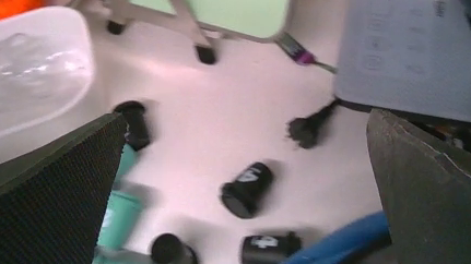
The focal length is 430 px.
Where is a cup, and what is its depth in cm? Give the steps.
Location: (125, 208)
Opposite edges: (110, 249), (128, 195)
Apparent span = sqrt((128 - 110)**2 + (249 - 195)**2) = 57 px
True span ~ 4.3 cm
Depth = focal length * true span / apparent span = 430 * 4.3 / 57 = 32.4 cm
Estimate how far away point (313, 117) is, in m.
0.40
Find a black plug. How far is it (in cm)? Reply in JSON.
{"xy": [304, 129], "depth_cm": 38.7}
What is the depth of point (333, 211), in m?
0.36
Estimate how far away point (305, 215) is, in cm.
35.9
